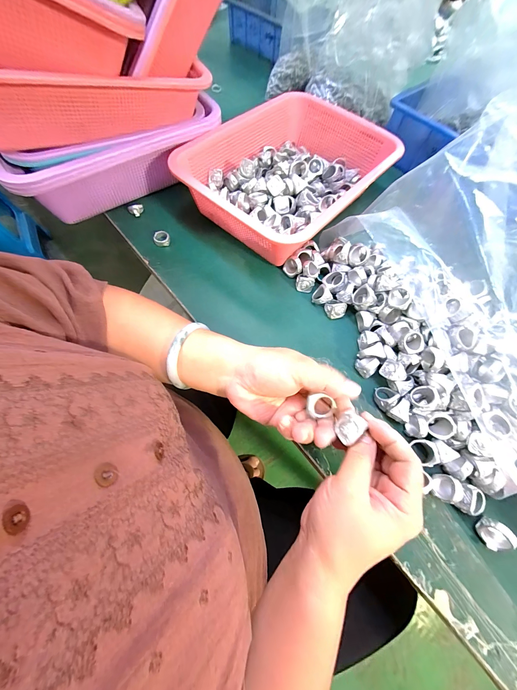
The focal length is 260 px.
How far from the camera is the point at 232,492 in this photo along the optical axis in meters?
0.310

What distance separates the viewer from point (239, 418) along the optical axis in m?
1.021

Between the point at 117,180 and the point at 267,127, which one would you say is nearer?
the point at 117,180

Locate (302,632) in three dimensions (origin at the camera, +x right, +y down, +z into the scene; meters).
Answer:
(0.030, 0.195, 0.177)

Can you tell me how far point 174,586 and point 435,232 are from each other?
1.583 feet

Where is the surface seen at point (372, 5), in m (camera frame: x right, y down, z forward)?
(0.231, -0.689, 0.529)

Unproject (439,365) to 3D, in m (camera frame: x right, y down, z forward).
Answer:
(0.198, 0.022, 0.285)

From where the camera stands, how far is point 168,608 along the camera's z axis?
14.3 cm

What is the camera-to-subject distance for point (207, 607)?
6.12 inches

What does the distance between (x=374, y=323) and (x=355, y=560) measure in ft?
0.792

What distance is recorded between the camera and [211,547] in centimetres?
18.0

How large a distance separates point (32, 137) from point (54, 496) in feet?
1.236

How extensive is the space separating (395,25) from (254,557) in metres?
1.040

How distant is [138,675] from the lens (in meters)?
0.119

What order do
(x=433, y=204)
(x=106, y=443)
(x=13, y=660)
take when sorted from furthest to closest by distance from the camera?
1. (x=433, y=204)
2. (x=106, y=443)
3. (x=13, y=660)

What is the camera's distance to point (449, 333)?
294 mm

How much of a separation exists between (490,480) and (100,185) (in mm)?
565

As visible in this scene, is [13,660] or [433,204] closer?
[13,660]

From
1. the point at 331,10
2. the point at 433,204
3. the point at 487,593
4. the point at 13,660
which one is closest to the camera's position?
the point at 13,660

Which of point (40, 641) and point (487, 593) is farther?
point (487, 593)

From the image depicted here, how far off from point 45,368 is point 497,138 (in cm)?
51.8

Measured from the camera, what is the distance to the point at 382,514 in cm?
18.0

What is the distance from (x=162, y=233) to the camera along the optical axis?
0.379 metres
